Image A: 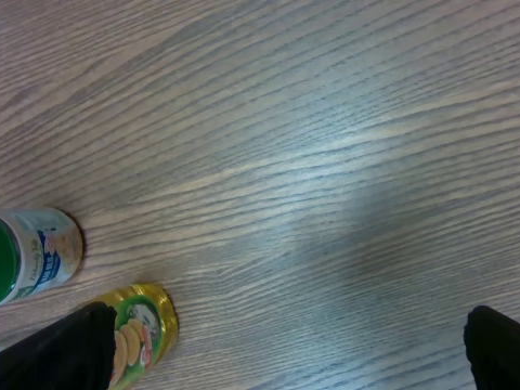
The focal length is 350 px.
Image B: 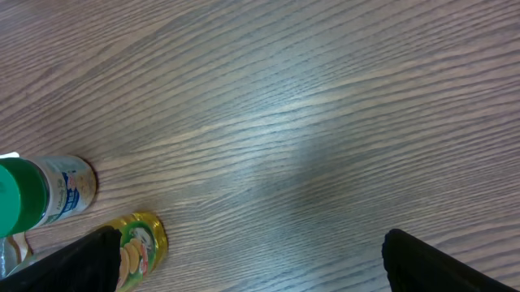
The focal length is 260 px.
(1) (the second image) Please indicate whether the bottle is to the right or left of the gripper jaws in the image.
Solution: Left.
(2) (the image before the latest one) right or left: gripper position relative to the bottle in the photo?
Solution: Right.
